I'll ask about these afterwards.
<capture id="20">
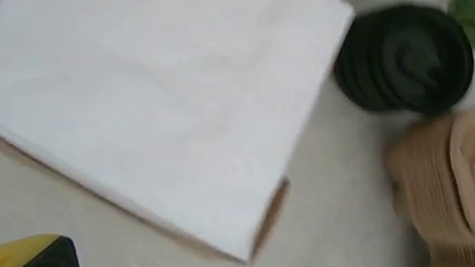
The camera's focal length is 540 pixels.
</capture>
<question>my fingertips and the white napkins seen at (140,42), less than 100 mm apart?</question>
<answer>nope</answer>
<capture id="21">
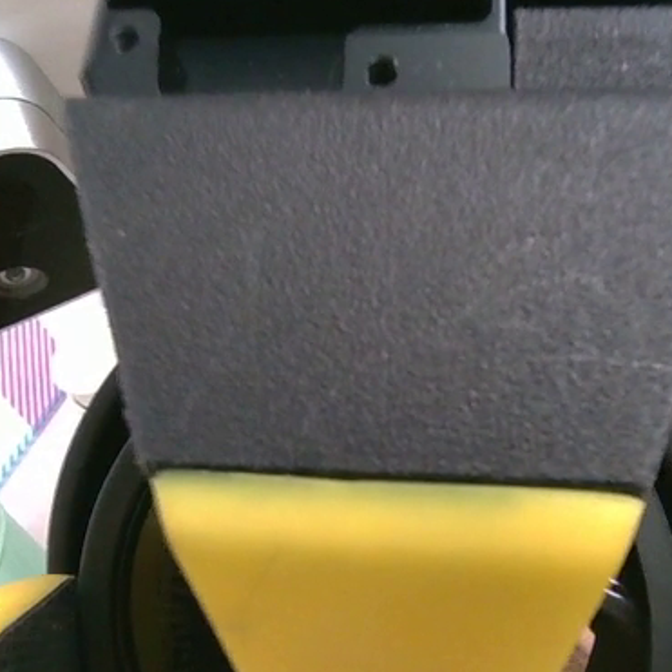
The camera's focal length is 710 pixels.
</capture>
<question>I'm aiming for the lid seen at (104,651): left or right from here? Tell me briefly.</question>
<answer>The lid seen at (104,651)? left.</answer>
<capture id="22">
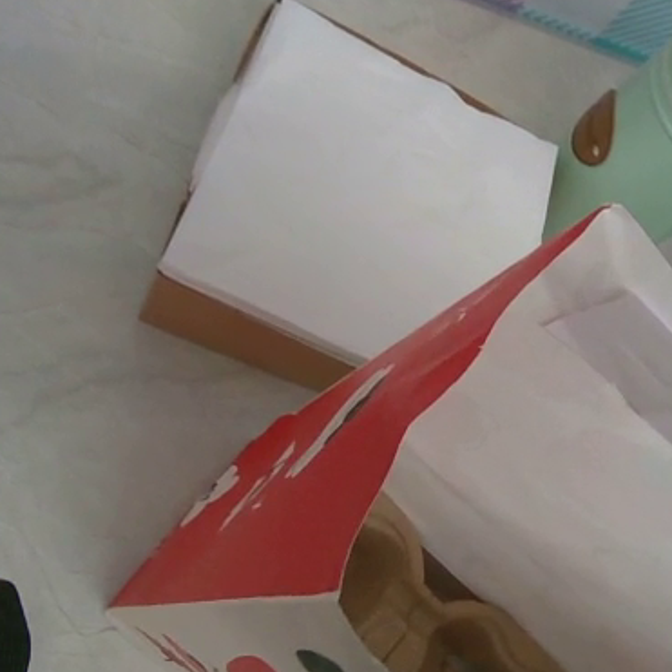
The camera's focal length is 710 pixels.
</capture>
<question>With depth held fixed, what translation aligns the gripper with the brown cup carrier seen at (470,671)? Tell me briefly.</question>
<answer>I'd say 50 mm right and 228 mm down.</answer>
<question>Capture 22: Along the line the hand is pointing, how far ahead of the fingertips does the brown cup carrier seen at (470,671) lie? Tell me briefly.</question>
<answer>Looks like 177 mm.</answer>
